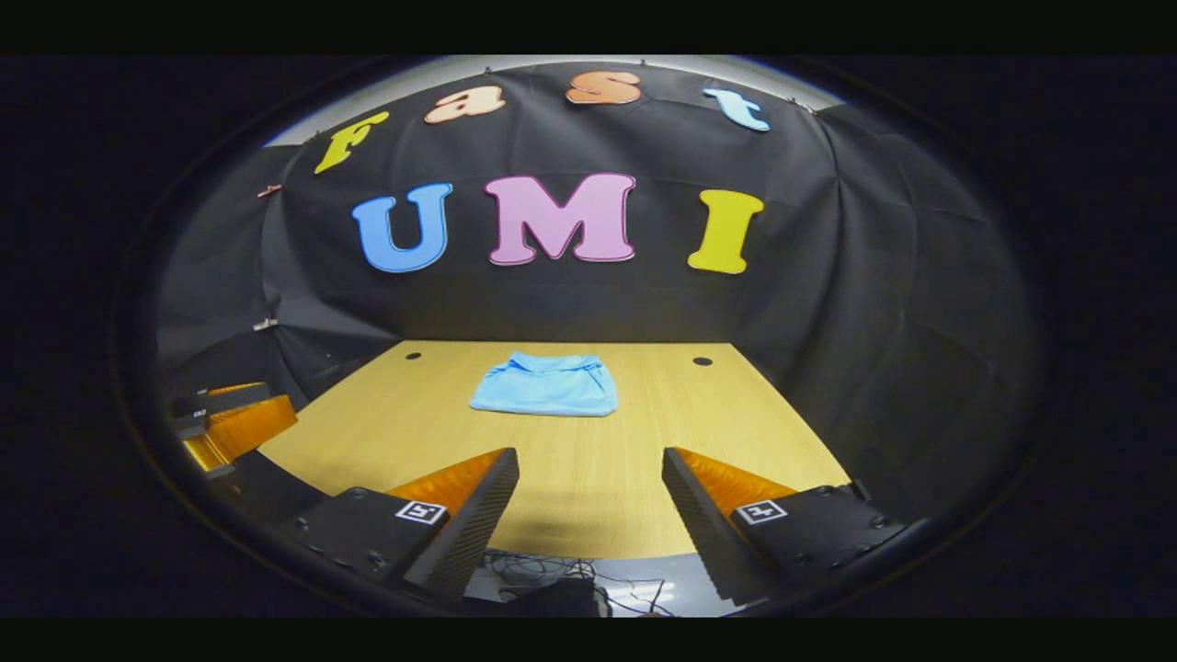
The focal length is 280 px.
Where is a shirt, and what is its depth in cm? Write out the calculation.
Position in the image: (545, 385)
Edges: (482, 381), (616, 387)
Apparent size = sqrt((616 - 482)^2 + (387 - 381)^2) = 134 px
Physical size ≈ 32.2 cm
Distance from the camera = focal length * physical size / apparent size = 280 * 32.2 / 134 = 67.3 cm
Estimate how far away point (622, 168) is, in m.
0.48
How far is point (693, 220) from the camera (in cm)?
57.4
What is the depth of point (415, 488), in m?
0.09
